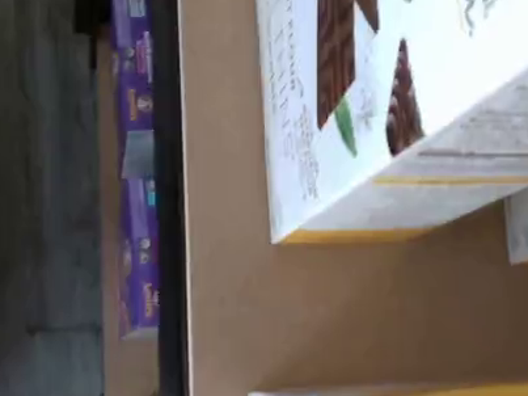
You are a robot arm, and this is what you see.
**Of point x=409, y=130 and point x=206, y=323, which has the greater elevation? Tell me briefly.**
It's point x=409, y=130.

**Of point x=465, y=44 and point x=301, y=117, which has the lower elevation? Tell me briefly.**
It's point x=301, y=117.

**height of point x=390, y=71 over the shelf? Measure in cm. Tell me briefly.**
Its height is 12 cm.

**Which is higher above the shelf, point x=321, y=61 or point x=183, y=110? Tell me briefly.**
Point x=321, y=61 is higher.

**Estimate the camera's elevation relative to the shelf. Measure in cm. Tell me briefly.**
It's 27 cm up.

